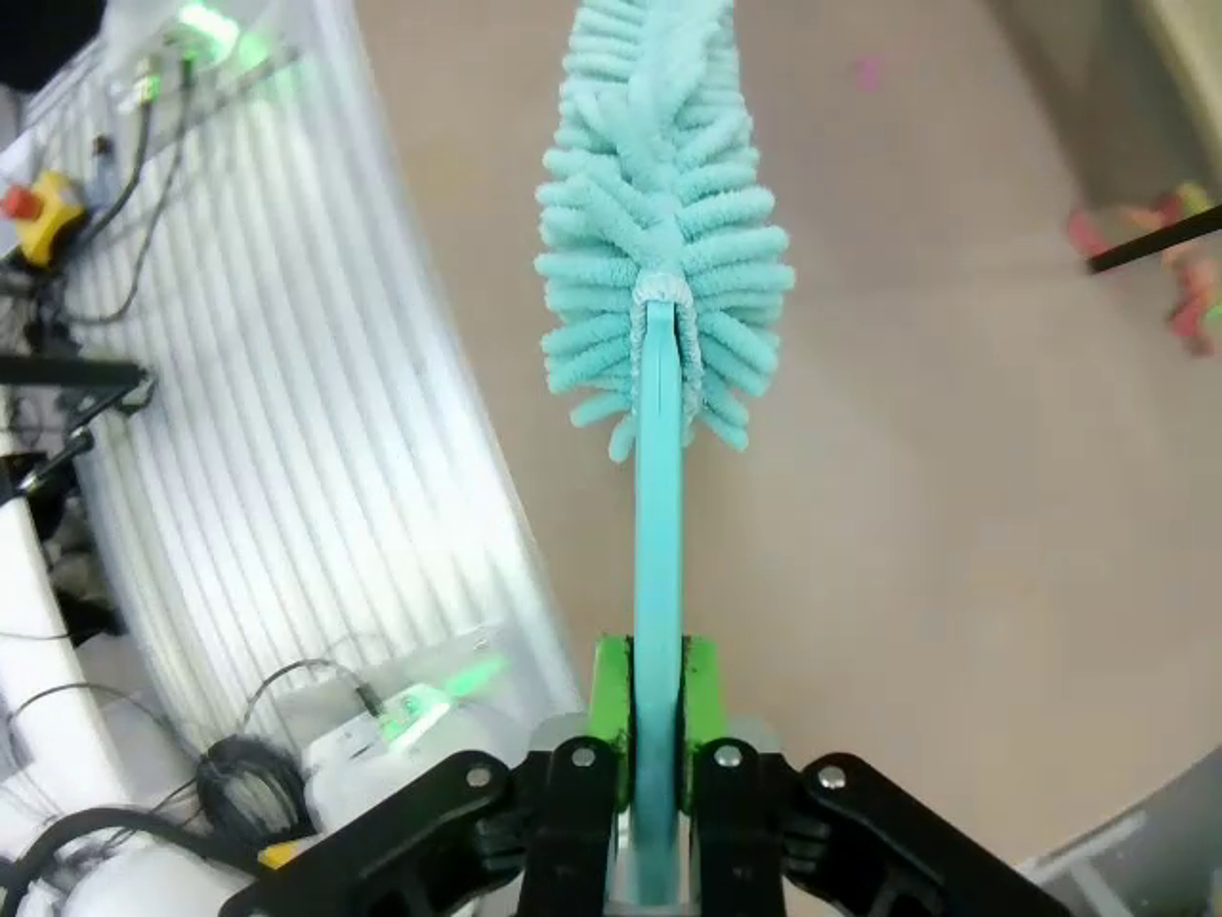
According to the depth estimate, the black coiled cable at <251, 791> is 593 millimeters from the camera.
